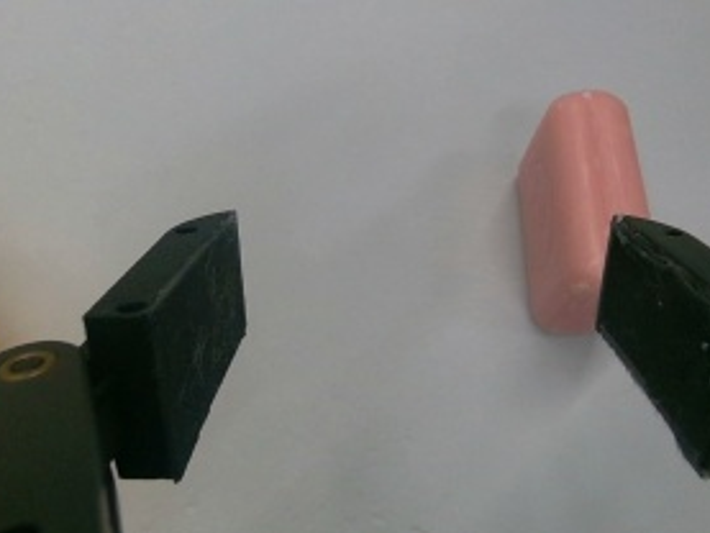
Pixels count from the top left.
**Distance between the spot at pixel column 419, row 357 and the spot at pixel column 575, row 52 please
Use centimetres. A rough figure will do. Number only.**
17

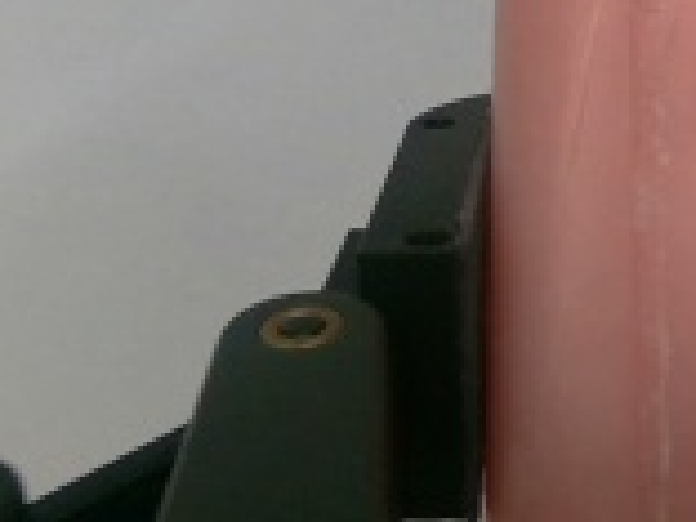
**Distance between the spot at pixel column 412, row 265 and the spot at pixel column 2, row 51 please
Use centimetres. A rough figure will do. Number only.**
16

